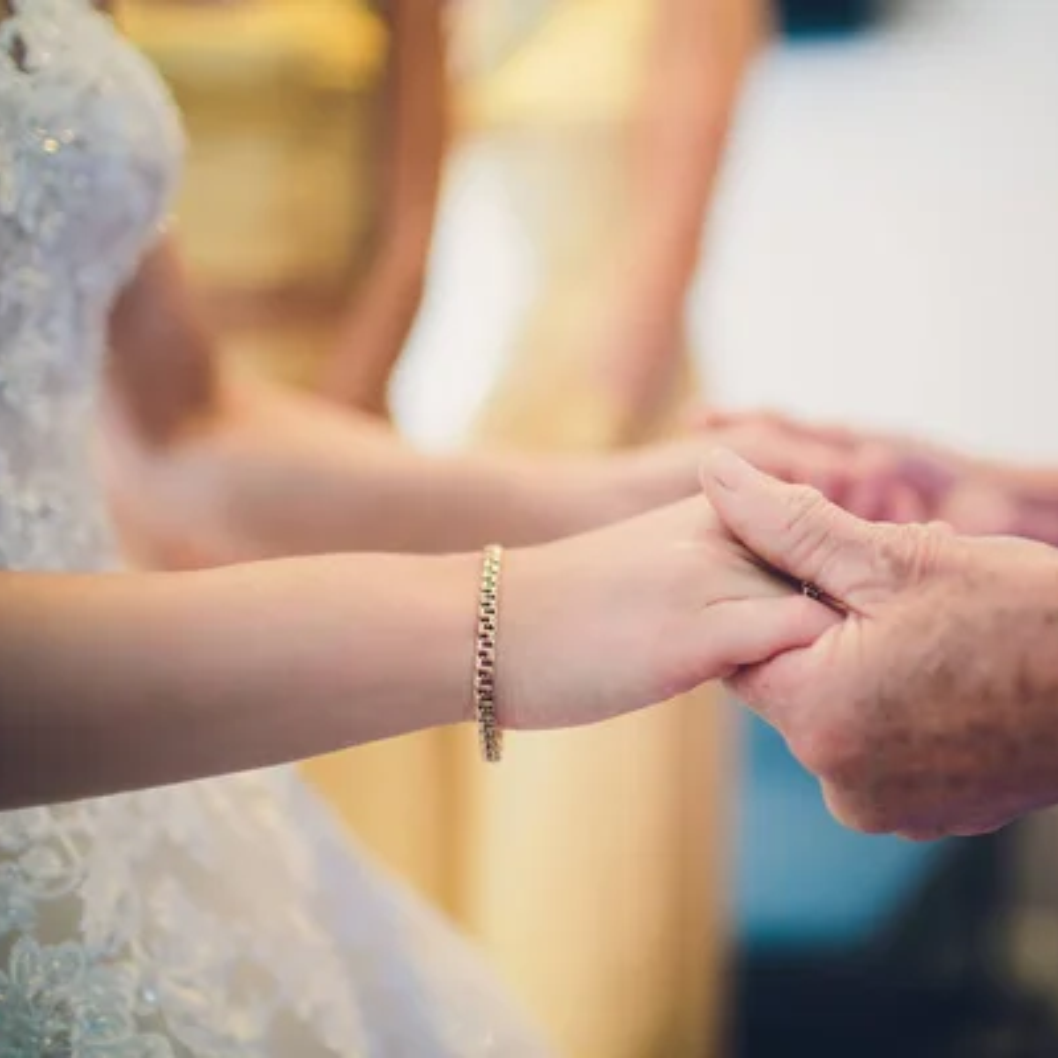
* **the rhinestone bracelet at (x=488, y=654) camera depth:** 49 centimetres
